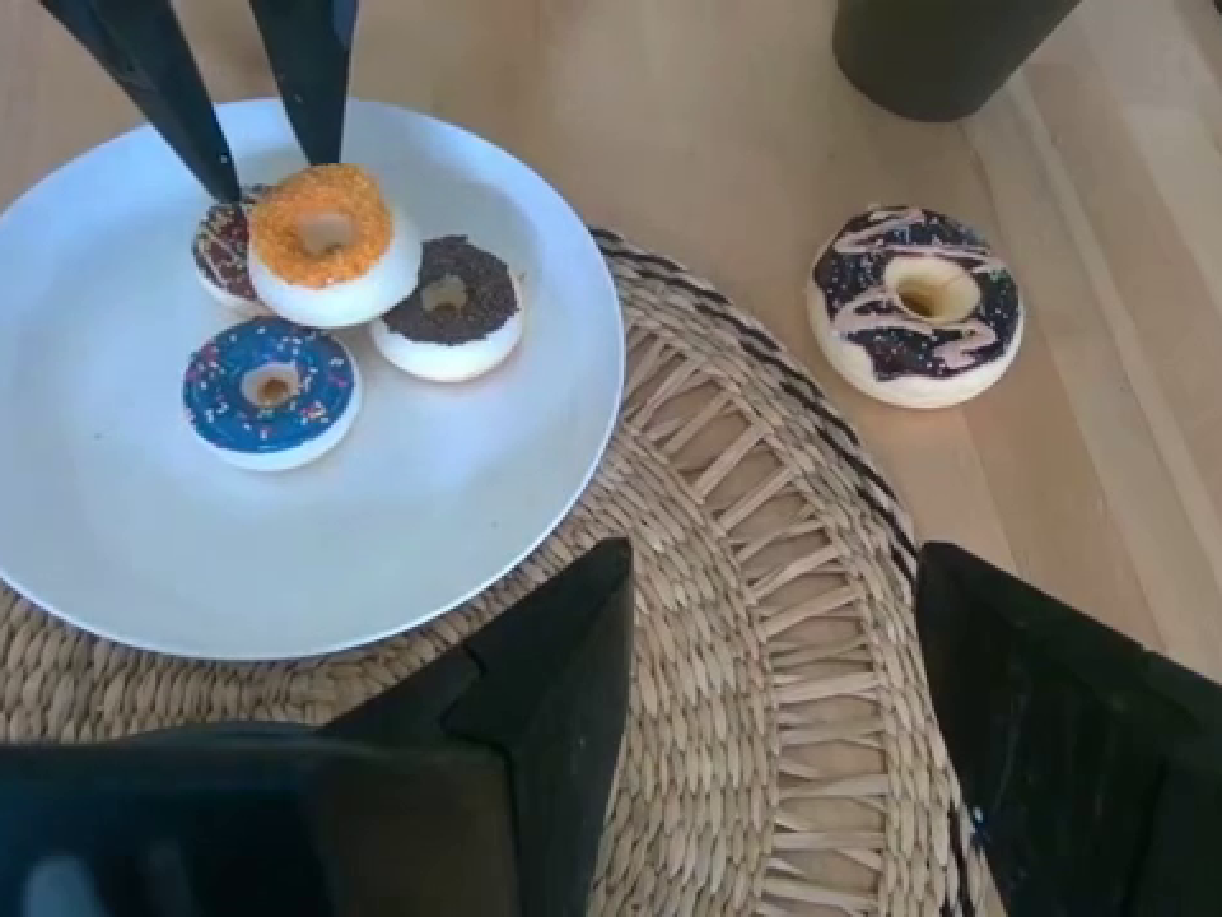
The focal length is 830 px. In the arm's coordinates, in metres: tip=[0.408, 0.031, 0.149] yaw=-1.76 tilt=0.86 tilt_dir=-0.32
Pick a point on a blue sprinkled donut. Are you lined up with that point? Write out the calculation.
Blue sprinkled donut: at (273, 380)
Spot straight below the gripper: (662, 766)
Gap right in the image ~ -0.123 m
Gap up in the image ~ 0.101 m
Image right, in the arm's axes = (cos(yaw), sin(yaw)) = (cos(-1.76), sin(-1.76)) = (-0.188, -0.982)
Image up, in the arm's axes = (-sin(yaw), cos(yaw)) = (0.982, -0.188)
Move = gap right * image right + gap up * image up = -0.123 * (-0.188, -0.982) + 0.101 * (0.982, -0.188) = (0.122, 0.102) m
New position = tip + move = (0.408, 0.031) + (0.122, 0.102) = (0.530, 0.133) m
Length of the move = sqrt(0.122**2 + 0.102**2) = 0.159 m
Lined up (within 0.02 m)? 0.159 >= 0.02, so no
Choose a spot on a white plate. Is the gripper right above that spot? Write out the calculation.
White plate: at (199, 559)
Spot straight below the gripper: (662, 766)
Gap right in the image ~ -0.137 m
Gap up in the image ~ 0.051 m
Image right, in the arm's axes = (cos(yaw), sin(yaw)) = (cos(-1.76), sin(-1.76)) = (-0.188, -0.982)
Image up, in the arm's axes = (-sin(yaw), cos(yaw)) = (0.982, -0.188)
Move = gap right * image right + gap up * image up = -0.137 * (-0.188, -0.982) + 0.051 * (0.982, -0.188) = (0.076, 0.125) m
New position = tip + move = (0.408, 0.031) + (0.076, 0.125) = (0.484, 0.156) m
Length of the move = sqrt(0.076**2 + 0.125**2) = 0.146 m
Lined up (within 0.02 m)? 0.146 >= 0.02, so no
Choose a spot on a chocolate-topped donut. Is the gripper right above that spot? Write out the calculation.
Chocolate-topped donut: at (912, 291)
Spot straight below the gripper: (662, 766)
Gap right in the image ~ 0.086 m
Gap up in the image ~ 0.167 m
Image right, in the arm's axes = (cos(yaw), sin(yaw)) = (cos(-1.76), sin(-1.76)) = (-0.188, -0.982)
Image up, in the arm's axes = (-sin(yaw), cos(yaw)) = (0.982, -0.188)
Move = gap right * image right + gap up * image up = 0.086 * (-0.188, -0.982) + 0.167 * (0.982, -0.188) = (0.148, -0.116) m
New position = tip + move = (0.408, 0.031) + (0.148, -0.116) = (0.556, -0.085) m
Length of the move = sqrt(0.148**2 + (-0.116)**2) = 0.188 m
Lined up (within 0.02 m)? 0.188 >= 0.02, so no
